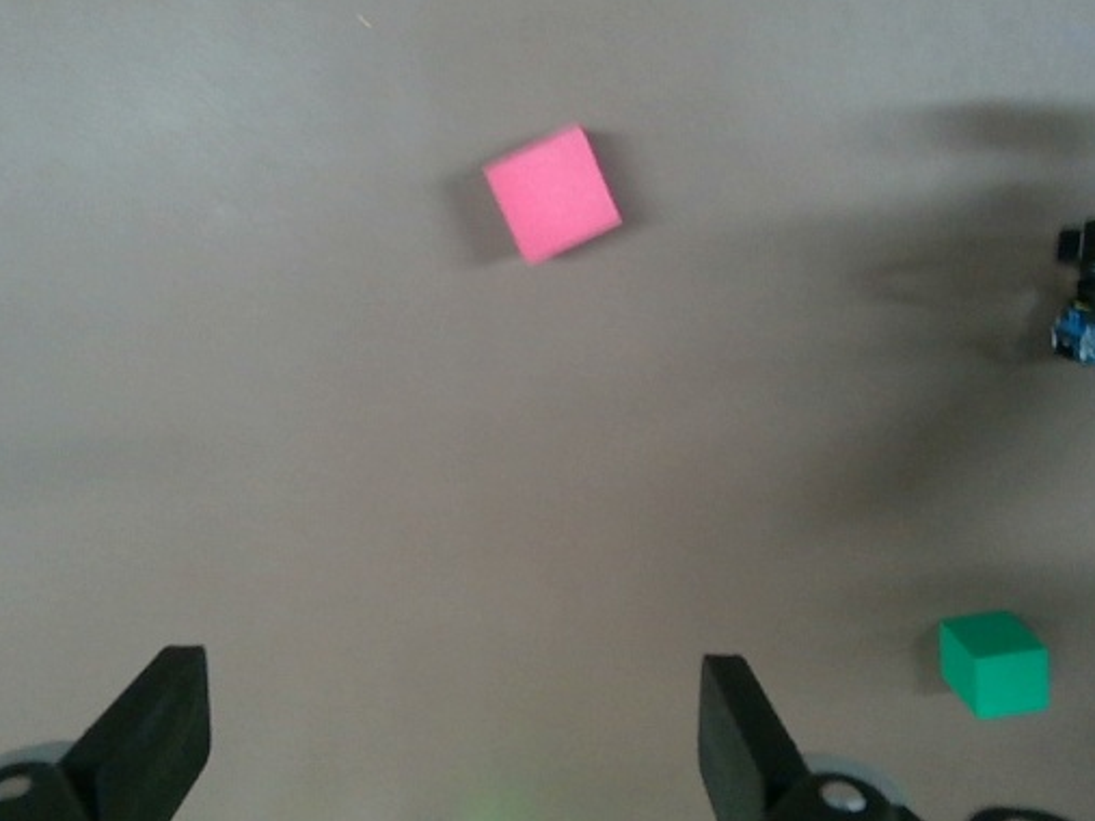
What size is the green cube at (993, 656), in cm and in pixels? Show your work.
Actual size: about 7.1 cm
Edge pixels: (988, 612), (1001, 717)
Size in the image = sqrt((1001 - 988)^2 + (717 - 612)^2) = 106 px
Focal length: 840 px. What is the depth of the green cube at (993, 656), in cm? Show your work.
Depth = focal length * actual size / size in the image = 840 * 7.1 / 106 = 56.3 cm
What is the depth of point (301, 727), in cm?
63.3
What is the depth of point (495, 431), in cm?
57.2
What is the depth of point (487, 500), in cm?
58.5
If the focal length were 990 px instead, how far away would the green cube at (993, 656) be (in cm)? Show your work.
Depth = focal length * actual size / size in the image = 990 * 7.1 / 106 = 66.3 cm
